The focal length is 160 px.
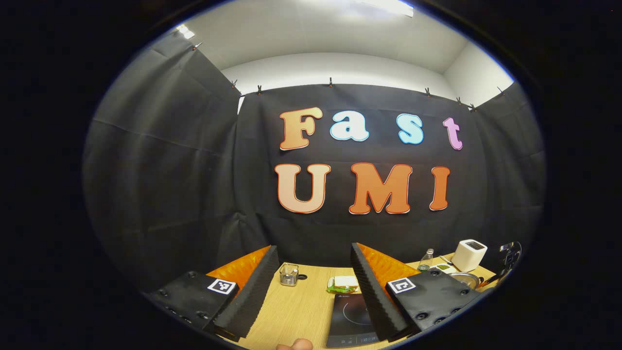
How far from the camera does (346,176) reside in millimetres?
803

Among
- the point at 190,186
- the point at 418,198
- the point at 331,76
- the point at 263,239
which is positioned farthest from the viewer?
the point at 331,76

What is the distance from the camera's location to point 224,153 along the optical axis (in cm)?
81.5

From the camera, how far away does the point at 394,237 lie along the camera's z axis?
0.721 metres

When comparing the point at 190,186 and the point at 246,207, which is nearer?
the point at 190,186

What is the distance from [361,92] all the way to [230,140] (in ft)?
3.082

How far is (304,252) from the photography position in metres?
0.811

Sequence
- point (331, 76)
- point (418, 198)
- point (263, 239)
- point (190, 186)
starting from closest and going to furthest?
1. point (190, 186)
2. point (418, 198)
3. point (263, 239)
4. point (331, 76)

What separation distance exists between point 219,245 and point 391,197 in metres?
0.981

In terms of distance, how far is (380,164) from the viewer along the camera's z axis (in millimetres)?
775

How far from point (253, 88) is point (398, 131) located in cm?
118.0

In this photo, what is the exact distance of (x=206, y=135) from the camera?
652 millimetres

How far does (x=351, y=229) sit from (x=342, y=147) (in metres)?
0.511

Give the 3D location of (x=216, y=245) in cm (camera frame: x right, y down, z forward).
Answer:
(-50.4, 41.8, 64.7)

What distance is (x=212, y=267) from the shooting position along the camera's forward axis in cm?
55.6

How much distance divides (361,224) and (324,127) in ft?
2.154

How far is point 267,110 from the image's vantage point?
973 mm

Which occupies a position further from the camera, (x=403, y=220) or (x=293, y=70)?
(x=293, y=70)

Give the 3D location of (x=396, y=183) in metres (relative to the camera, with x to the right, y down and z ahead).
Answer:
(0.459, 0.038, 0.743)

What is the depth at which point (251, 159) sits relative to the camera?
0.923 m

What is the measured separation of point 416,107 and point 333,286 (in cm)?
124.1

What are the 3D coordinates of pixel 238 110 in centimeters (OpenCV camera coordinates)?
(-53.4, -56.7, 96.6)
